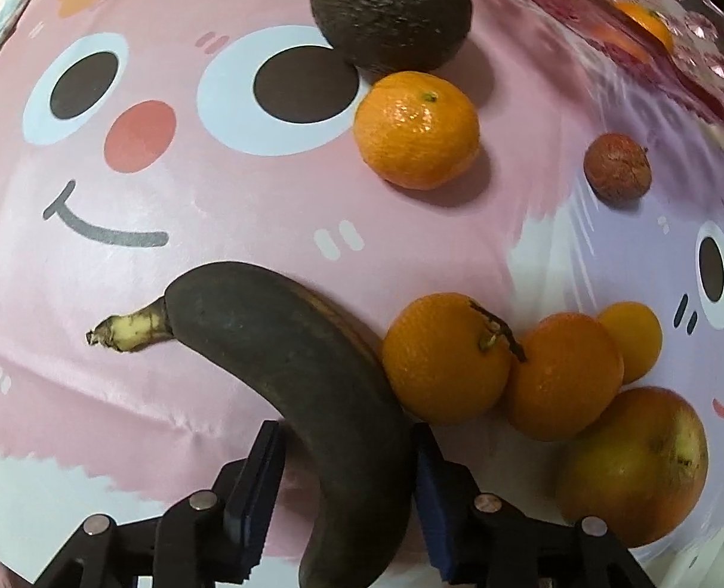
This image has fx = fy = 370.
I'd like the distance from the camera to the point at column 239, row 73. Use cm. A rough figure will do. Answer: 12 cm.
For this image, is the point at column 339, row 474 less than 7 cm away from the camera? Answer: No.
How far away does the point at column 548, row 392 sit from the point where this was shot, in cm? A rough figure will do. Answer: 9 cm.
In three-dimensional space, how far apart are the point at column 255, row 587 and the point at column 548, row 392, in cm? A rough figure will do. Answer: 14 cm.
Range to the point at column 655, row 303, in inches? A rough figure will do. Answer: 5 in.
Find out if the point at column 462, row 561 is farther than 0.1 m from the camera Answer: No.
